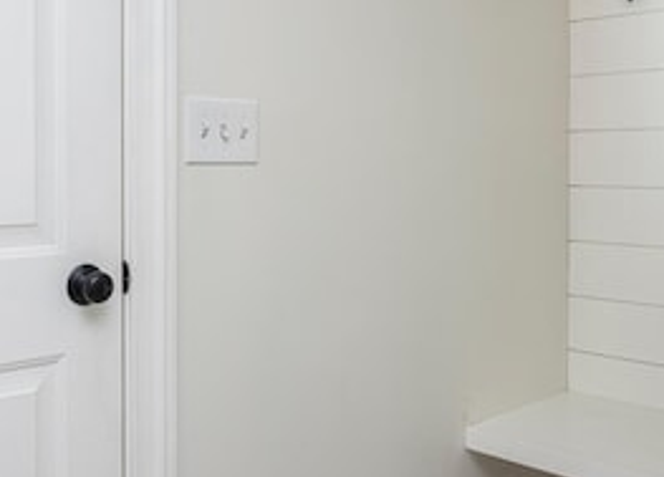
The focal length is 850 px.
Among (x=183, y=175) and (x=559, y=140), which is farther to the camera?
(x=559, y=140)

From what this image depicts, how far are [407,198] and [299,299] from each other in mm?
408

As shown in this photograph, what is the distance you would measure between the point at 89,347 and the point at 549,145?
1518 millimetres

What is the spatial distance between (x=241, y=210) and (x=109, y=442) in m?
0.48

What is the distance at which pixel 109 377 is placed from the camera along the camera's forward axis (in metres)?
1.44

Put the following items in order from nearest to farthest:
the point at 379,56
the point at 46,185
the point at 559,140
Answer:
the point at 46,185 < the point at 379,56 < the point at 559,140

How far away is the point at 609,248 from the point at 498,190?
442 mm

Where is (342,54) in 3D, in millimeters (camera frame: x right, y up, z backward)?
(19, 394, -1787)

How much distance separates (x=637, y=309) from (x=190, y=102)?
1517mm

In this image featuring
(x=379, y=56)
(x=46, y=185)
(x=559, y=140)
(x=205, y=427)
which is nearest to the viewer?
(x=46, y=185)

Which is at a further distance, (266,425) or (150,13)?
(266,425)

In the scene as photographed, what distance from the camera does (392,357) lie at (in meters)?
1.97

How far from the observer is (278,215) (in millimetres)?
1681

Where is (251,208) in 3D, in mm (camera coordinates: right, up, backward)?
(-159, 60, -1625)

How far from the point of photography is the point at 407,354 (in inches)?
79.3

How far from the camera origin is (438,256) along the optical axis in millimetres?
2080

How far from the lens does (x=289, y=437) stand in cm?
174

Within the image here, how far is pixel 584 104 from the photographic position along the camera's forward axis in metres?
2.48

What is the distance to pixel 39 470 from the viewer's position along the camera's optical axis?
1.36 metres

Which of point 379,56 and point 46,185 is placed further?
point 379,56

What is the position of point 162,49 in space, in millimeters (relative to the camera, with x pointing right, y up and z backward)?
(-292, 325, -1420)

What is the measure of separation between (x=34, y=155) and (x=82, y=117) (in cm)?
11

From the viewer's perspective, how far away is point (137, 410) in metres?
1.47
